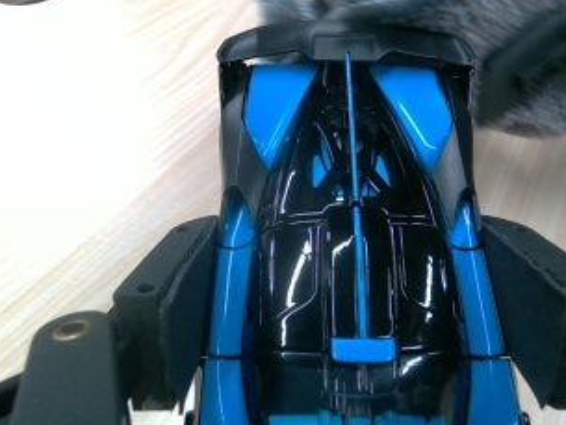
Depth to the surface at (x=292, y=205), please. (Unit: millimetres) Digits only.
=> 90
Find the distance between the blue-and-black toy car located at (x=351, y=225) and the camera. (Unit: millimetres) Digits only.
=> 86
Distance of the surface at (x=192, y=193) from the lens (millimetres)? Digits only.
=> 203
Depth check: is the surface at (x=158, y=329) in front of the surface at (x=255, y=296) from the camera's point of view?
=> Yes.
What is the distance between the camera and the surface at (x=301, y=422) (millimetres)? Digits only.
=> 79
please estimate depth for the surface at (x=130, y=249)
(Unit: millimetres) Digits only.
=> 184
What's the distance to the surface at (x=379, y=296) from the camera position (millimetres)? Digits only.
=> 82
